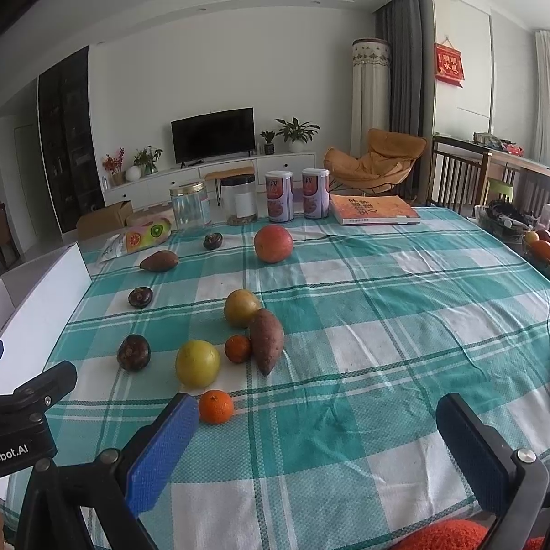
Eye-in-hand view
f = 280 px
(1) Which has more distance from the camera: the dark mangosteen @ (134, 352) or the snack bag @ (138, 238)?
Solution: The snack bag
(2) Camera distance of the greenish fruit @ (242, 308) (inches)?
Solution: 13in
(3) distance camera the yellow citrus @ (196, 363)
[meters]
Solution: 0.26m
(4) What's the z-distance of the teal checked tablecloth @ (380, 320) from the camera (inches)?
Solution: 15in
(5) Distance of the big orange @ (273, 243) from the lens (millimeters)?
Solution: 457mm
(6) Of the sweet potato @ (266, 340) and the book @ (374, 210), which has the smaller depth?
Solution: The sweet potato
